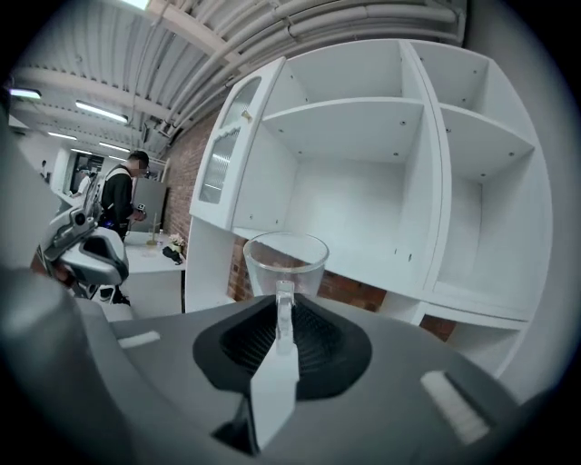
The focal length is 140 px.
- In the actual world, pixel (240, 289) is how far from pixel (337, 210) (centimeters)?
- 70.3 centimeters
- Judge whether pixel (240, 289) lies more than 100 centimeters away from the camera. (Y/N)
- N
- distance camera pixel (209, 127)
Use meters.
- 1.263 meters
